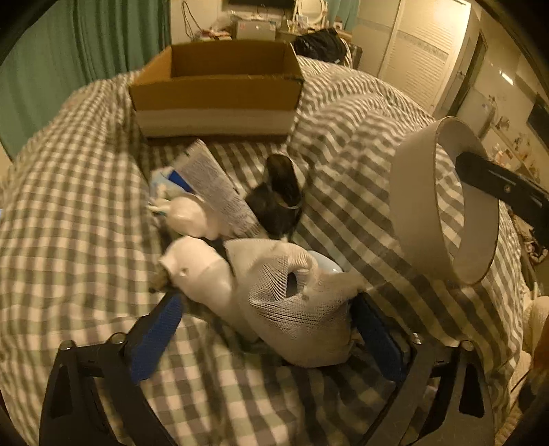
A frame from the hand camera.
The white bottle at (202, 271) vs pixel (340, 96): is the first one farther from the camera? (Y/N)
N.
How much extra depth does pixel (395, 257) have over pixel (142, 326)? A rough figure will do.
5 cm.
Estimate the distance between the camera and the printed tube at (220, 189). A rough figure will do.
17 cm.
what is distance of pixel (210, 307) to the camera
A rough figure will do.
15 cm.
